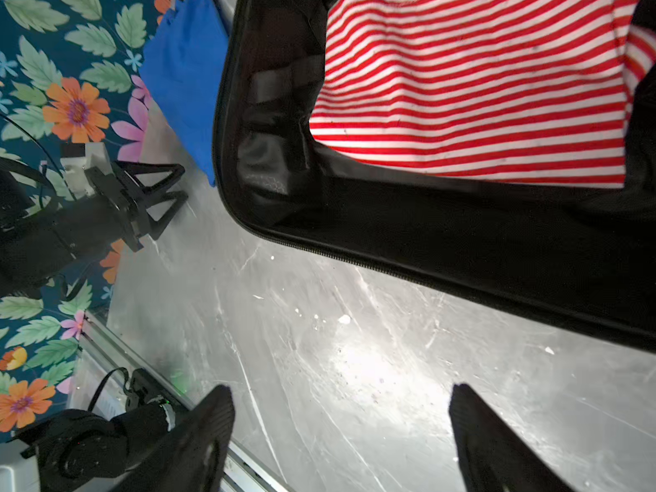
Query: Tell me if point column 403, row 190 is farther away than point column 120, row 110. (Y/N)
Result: N.
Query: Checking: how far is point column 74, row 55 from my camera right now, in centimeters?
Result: Approximately 49.2 cm.
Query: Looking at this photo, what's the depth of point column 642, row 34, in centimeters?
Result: Somewhere near 16.0 cm.
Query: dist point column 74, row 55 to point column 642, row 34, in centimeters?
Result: Approximately 73.2 cm.
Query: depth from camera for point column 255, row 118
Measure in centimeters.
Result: Looks like 24.8 cm.
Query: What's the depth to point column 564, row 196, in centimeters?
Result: Somewhere near 19.5 cm.
